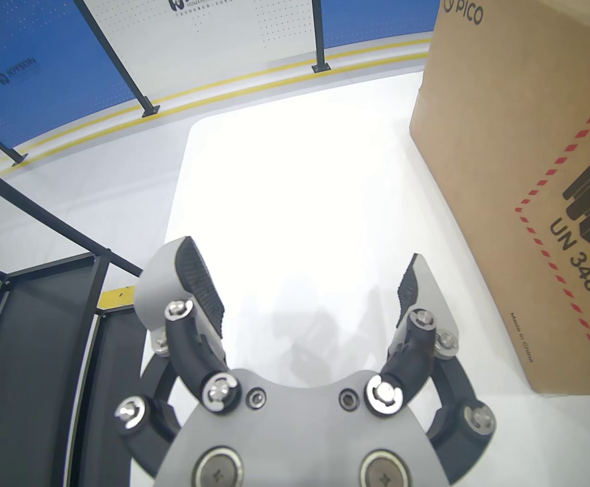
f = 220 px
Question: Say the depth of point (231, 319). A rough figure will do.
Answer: roughly 20 cm

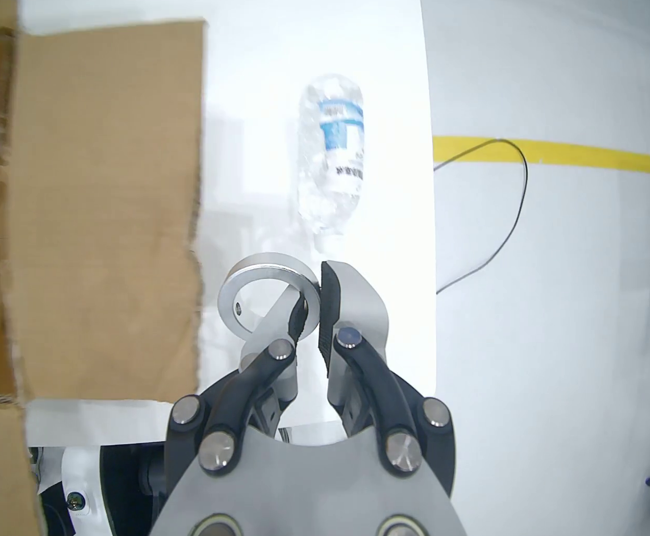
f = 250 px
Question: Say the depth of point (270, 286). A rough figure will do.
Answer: roughly 32 cm

